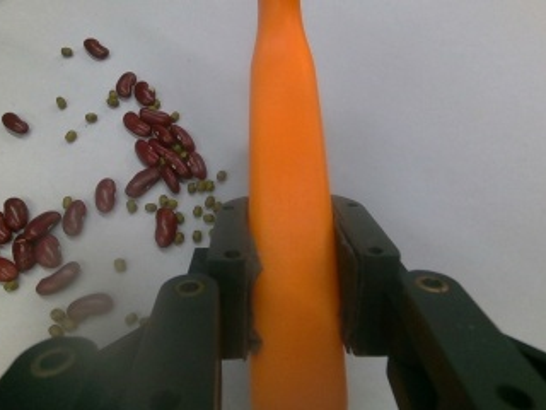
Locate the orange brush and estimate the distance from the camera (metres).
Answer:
(294, 171), 0.085 metres

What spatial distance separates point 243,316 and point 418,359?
0.033m

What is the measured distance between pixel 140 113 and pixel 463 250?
6.56 inches

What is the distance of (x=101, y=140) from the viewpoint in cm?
17.3

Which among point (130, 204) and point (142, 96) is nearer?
point (130, 204)

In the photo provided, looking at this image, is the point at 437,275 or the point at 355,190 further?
the point at 355,190

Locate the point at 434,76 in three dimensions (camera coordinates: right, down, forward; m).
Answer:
(0.096, -0.077, 0.225)

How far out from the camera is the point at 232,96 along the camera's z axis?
0.196 meters

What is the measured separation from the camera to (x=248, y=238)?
0.269 ft

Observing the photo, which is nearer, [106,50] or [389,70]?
[106,50]

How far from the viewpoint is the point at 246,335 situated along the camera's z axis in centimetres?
7.7

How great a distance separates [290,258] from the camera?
8.2 centimetres

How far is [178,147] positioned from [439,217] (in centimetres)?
12.9

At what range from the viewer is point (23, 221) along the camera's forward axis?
0.148 m

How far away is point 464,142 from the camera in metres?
0.205

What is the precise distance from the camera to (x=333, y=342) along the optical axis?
0.257ft

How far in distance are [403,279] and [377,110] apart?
154mm

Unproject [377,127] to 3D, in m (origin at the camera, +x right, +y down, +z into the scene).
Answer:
(0.056, -0.042, 0.201)
